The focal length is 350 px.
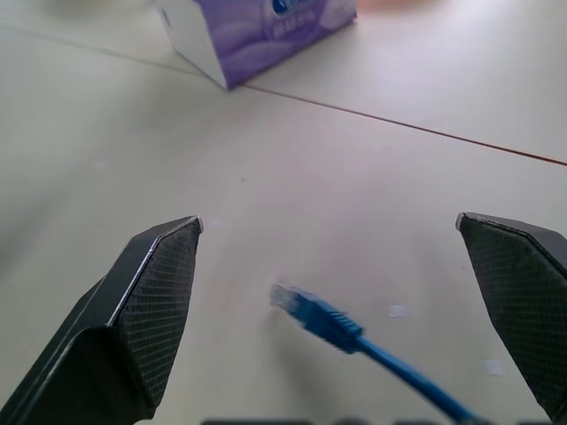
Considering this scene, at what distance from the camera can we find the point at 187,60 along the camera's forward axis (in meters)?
0.29

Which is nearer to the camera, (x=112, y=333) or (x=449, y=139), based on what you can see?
(x=112, y=333)

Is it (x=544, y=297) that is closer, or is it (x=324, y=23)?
(x=544, y=297)

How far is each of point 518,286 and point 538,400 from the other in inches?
0.87

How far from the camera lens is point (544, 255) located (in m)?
0.07

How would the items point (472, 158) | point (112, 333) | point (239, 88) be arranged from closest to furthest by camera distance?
point (112, 333), point (472, 158), point (239, 88)

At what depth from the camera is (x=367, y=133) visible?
198mm

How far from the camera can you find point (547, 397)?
0.218 feet

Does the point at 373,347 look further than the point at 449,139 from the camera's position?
No

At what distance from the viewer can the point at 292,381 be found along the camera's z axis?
0.406 feet

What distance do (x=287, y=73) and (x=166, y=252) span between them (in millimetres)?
212

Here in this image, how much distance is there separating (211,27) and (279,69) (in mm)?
59

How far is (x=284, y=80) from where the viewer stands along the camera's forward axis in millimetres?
250

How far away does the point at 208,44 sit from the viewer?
233 mm

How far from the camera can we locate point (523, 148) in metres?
0.17

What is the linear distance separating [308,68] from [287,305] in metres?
0.19

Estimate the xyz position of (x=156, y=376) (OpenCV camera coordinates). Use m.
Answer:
(-0.024, 0.032, 0.068)

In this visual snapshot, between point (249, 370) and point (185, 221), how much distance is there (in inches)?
2.62

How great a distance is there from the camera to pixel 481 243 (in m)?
0.09

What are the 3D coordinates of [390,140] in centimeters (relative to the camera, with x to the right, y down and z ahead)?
(6.1, -3.9, 19.1)

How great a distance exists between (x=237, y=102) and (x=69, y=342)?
8.39 inches

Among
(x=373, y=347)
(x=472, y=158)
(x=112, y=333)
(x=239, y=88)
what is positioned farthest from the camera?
(x=239, y=88)

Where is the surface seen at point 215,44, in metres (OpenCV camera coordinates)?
(-0.042, -0.111, 0.230)
